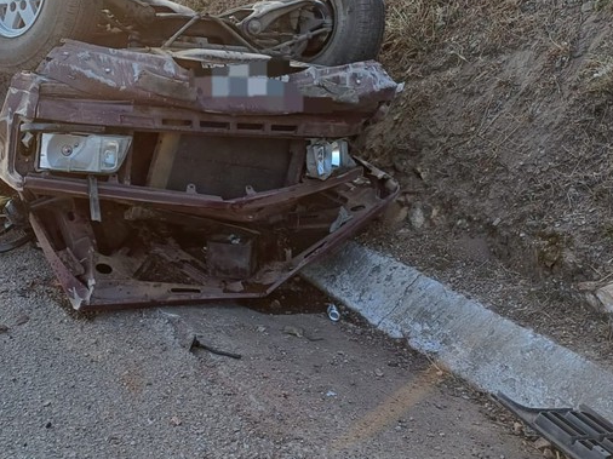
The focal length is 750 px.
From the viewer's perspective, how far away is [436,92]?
5.00 m

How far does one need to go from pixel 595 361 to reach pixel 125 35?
301 cm

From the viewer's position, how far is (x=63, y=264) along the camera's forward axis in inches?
139

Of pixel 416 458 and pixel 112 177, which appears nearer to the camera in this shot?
pixel 416 458

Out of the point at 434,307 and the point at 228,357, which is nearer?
the point at 228,357

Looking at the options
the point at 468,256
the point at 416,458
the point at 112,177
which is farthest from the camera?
the point at 468,256

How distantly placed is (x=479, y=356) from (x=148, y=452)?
5.50ft

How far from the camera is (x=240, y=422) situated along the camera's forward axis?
2.86 metres

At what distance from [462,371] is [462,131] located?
65.5 inches

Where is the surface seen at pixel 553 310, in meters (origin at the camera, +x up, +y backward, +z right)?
(-0.37, -3.79, 1.15)

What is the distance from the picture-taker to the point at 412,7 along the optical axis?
5.62 m

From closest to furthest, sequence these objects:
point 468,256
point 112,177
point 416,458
point 416,458 → point 112,177 → point 468,256

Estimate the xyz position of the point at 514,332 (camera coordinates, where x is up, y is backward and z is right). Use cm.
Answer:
(-46, -367, 94)

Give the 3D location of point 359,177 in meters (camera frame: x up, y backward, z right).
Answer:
(0.29, -4.14, 0.28)

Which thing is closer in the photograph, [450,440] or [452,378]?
[450,440]

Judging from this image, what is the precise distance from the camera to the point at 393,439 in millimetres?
2952

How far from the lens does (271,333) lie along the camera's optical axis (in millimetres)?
3699

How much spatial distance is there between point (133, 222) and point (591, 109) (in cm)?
256

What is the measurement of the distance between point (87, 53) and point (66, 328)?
129 centimetres

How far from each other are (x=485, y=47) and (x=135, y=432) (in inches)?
137

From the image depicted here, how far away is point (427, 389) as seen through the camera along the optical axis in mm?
3467

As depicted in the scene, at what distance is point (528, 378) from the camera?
3481 mm

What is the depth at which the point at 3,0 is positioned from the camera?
385 cm
